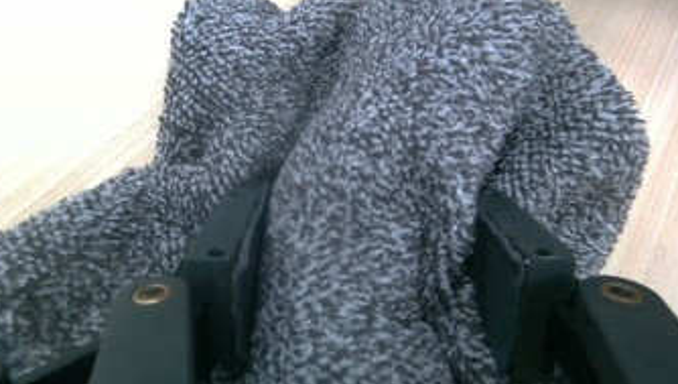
Q: Measure the grey cloth seen at (396, 177) to the spot at pixel (366, 362), straight line.
1. 3 cm
2. 6 cm
A: 1
Q: how far away is the grey cloth seen at (396, 177) from the camera in this shot
1. 4 cm
2. 8 cm
A: 2
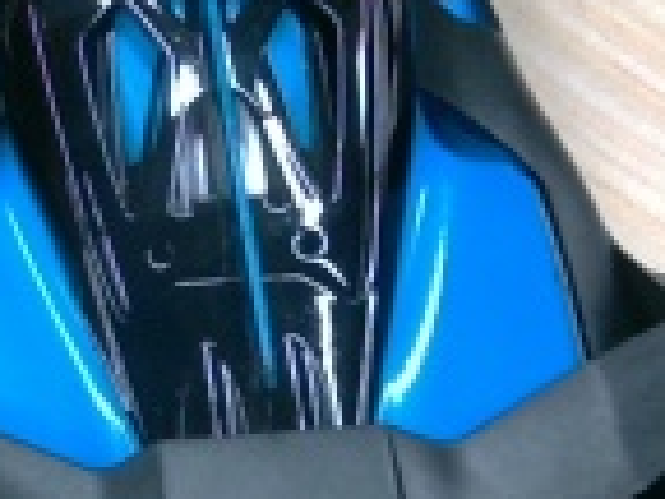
Q: Measure the blue-and-black toy car seen at (214, 113) to the spot at pixel (653, 358), straight line.
1. 2 cm
2. 4 cm
A: 2
Q: how far away is the spot at pixel (662, 464) from the camera in this shot
1. 7 cm
2. 13 cm
A: 1
